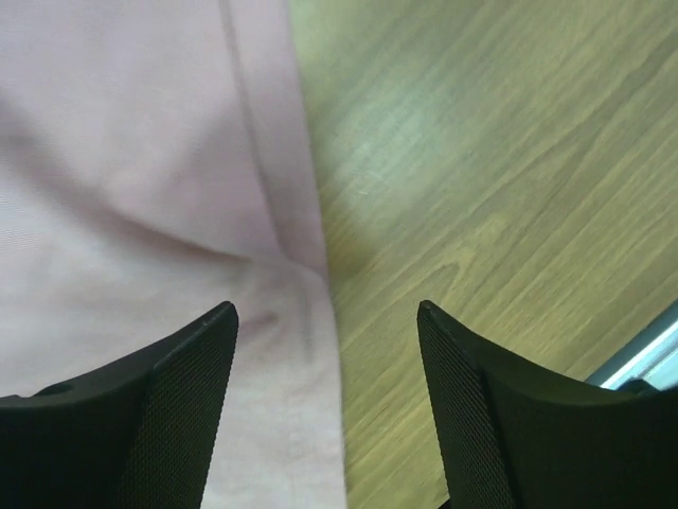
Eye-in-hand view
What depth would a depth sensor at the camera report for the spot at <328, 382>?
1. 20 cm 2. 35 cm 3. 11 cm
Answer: 1
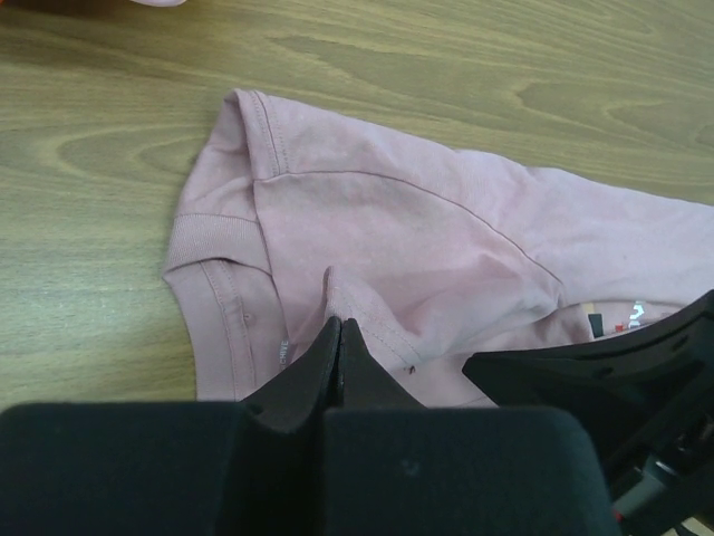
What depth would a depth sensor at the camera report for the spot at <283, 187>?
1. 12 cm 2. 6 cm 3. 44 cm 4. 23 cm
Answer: 4
